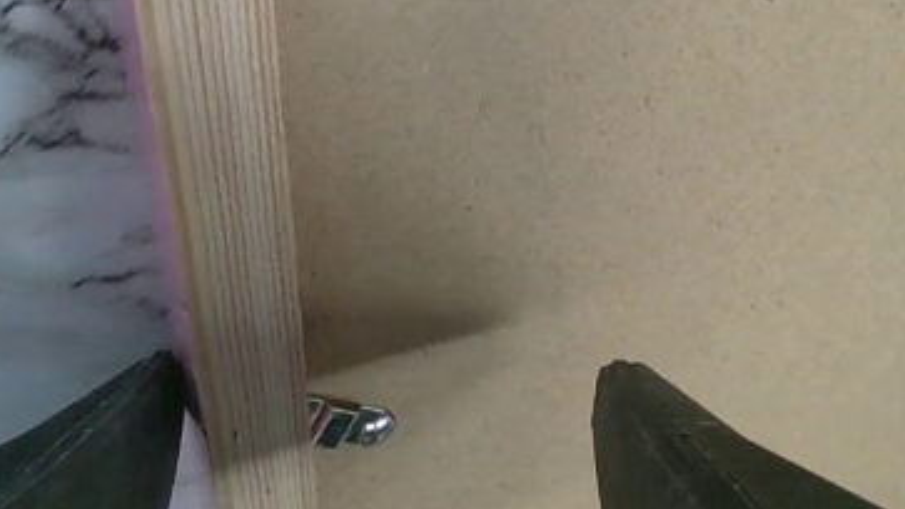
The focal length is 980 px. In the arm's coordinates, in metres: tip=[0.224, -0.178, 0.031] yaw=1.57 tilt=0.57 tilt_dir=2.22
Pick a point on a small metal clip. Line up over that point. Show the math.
Small metal clip: pixel (340, 420)
Going straight down, the gripper lands at: (352, 330)
Error right in the picture ≈ -0.004 m
Error up in the picture ≈ -0.017 m
Picture right, in the arm's axes = (cos(yaw), sin(yaw)) = (cos(1.57), sin(1.57)) = (0.001, 1.000)
Picture up, in the arm's axes = (-sin(yaw), cos(yaw)) = (-1.000, 0.001)
Move = error right · picture right + error up · picture up = -0.004 · (0.001, 1.000) + (-0.017) · (-1.000, 0.001) = (0.017, -0.004) m
New position = tip + move = (0.224, -0.178) + (0.017, -0.004) = (0.241, -0.182) m
Length of the move = √(0.017² + (-0.004)²) = 0.017 m
Already lined up (within 0.02 m)? 0.017 < 0.02, so yes
